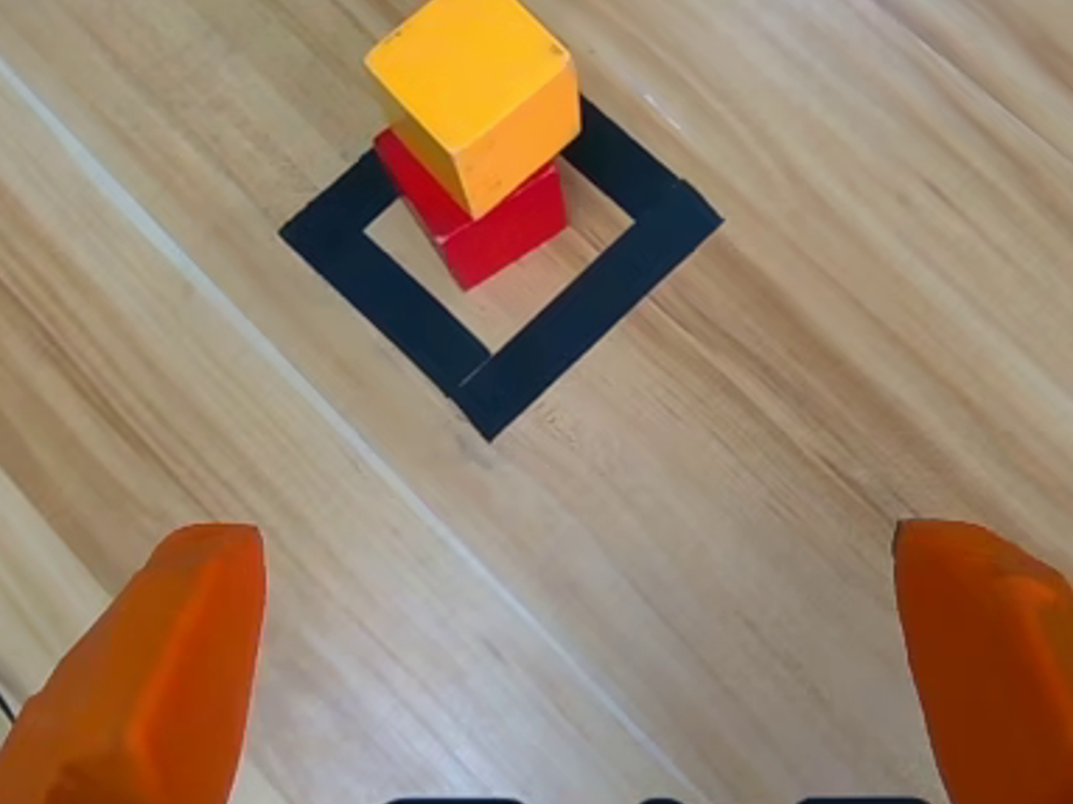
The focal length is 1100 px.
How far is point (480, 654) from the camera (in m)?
0.330
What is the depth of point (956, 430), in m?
0.328
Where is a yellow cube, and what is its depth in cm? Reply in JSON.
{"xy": [477, 82], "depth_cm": 27.6}
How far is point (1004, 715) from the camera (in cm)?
11.5
